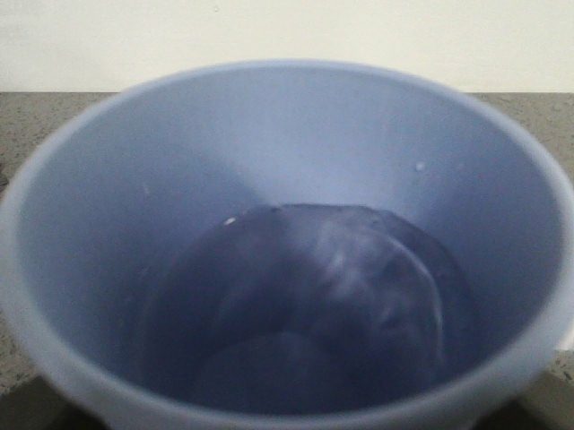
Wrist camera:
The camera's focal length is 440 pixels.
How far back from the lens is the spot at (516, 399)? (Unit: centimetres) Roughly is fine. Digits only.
7

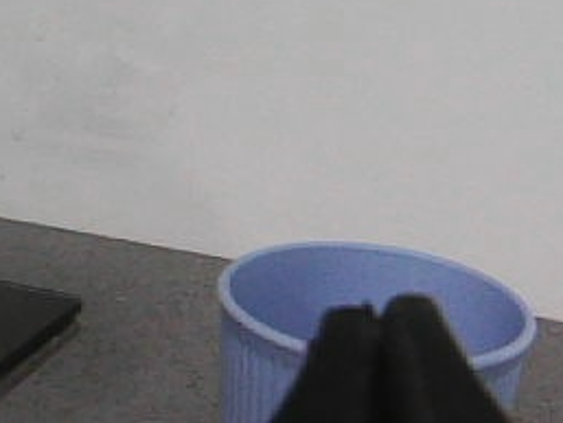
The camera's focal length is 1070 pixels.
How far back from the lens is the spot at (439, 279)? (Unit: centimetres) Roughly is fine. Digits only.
32

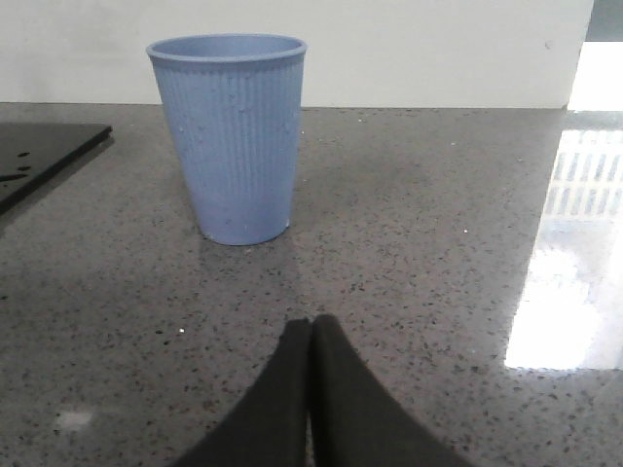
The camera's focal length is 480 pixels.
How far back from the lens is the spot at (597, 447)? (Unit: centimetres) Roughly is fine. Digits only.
16

